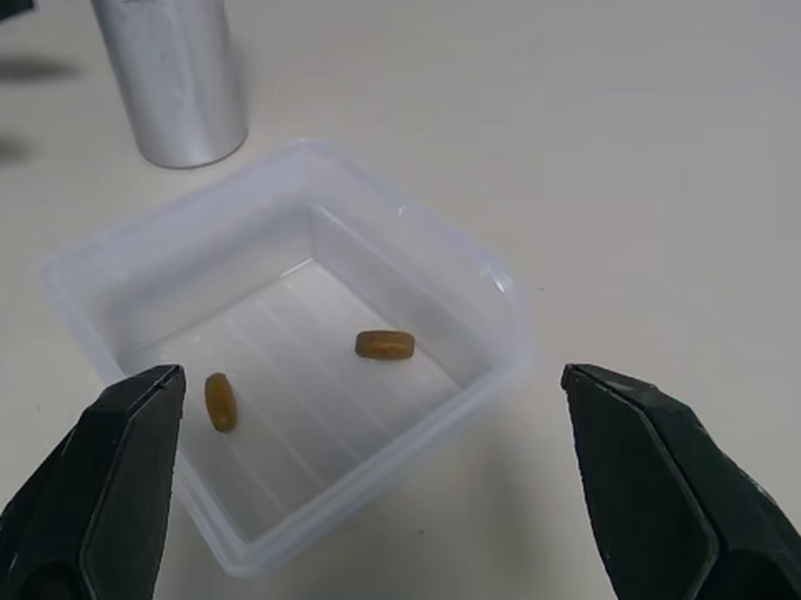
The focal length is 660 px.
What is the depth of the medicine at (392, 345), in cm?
20.9
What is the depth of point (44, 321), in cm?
23.9
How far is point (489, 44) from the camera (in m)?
0.363
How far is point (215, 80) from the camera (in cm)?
28.4
